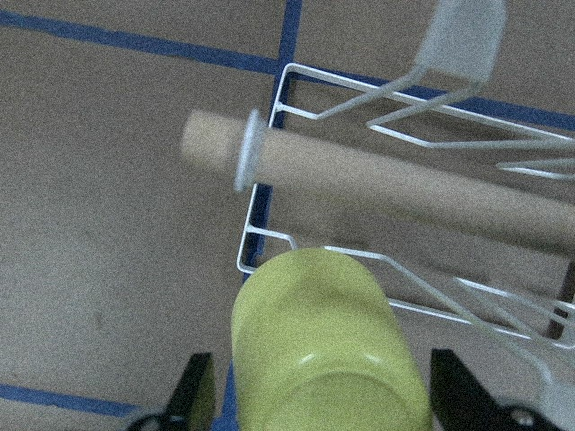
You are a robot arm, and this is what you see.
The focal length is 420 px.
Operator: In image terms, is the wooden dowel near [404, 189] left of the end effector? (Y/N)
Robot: N
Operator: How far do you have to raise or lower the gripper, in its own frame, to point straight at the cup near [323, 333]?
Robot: Up by 1.1 inches
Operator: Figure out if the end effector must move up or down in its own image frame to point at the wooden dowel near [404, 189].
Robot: Up
